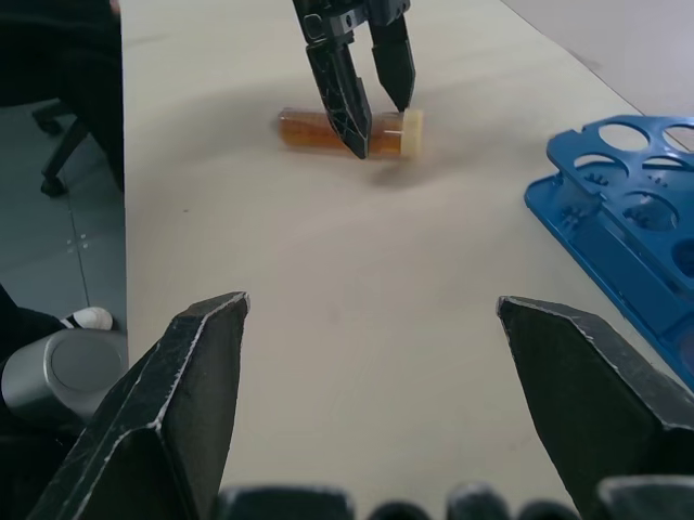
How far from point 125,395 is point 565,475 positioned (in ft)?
0.248

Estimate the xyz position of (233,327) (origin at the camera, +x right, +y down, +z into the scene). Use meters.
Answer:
(-0.022, 0.014, 0.089)

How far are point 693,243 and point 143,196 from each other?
12.83 inches

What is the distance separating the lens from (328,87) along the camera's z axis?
0.812 ft

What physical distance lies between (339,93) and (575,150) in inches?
5.62

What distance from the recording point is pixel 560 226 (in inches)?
10.35

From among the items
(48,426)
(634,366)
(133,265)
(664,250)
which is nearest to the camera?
(634,366)

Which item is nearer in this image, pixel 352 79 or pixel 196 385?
pixel 196 385

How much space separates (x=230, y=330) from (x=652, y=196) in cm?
24.0

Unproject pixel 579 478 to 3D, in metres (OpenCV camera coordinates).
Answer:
(0.041, 0.038, 0.072)

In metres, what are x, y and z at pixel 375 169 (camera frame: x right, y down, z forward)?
(0.024, -0.064, 0.303)

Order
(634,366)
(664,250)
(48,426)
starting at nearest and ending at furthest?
(634,366) → (664,250) → (48,426)

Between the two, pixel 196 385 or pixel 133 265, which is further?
pixel 133 265

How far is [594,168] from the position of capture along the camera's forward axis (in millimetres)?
245

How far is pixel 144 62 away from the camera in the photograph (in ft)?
1.321

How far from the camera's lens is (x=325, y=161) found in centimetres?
30.9

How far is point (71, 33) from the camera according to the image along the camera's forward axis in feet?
2.746

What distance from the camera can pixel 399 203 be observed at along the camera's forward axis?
285 mm

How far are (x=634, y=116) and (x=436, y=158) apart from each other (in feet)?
0.407

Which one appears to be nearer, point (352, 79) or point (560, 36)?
point (352, 79)

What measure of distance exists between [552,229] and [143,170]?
285 mm

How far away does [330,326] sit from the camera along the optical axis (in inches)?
9.17

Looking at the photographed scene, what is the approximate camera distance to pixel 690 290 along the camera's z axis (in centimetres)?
19.1
